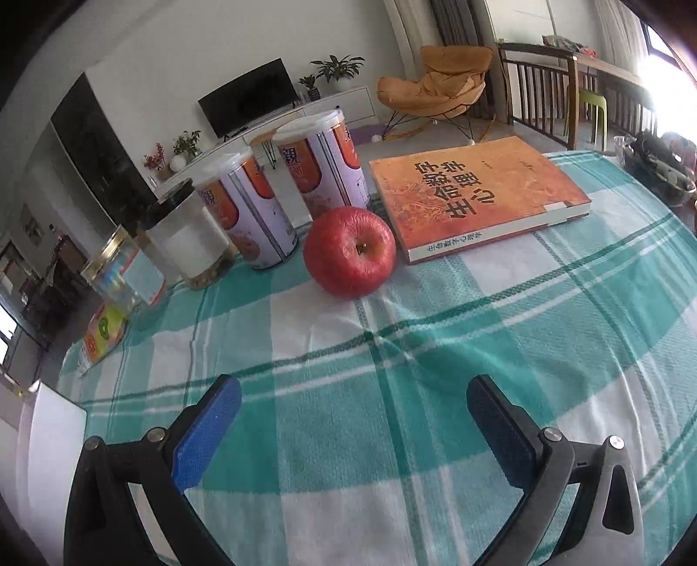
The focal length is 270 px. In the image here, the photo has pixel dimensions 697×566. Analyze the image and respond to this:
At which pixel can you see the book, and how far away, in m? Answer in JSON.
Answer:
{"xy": [475, 192], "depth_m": 0.210}

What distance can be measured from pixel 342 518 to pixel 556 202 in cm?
29.2

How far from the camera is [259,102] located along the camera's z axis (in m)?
1.836

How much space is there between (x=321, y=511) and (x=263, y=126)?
2.550m

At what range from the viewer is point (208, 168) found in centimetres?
20.1

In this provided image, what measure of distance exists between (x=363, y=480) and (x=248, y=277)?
227 mm

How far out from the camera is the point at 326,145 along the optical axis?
0.183 meters

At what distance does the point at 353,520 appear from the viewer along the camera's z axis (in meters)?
0.112

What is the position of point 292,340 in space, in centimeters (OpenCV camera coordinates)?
(-4.6, 3.1, 20.3)

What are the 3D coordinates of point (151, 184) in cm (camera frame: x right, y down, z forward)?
(-214.4, -123.1, 205.7)

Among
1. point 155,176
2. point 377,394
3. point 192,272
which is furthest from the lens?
point 155,176

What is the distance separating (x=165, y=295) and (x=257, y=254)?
6.99 inches

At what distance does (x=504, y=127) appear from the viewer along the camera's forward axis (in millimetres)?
1429

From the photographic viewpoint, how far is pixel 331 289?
19.0 cm

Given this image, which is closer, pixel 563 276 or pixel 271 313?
pixel 563 276

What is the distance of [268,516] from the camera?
122 mm

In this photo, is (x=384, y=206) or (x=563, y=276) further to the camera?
(x=384, y=206)

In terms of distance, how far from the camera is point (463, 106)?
1.088 m
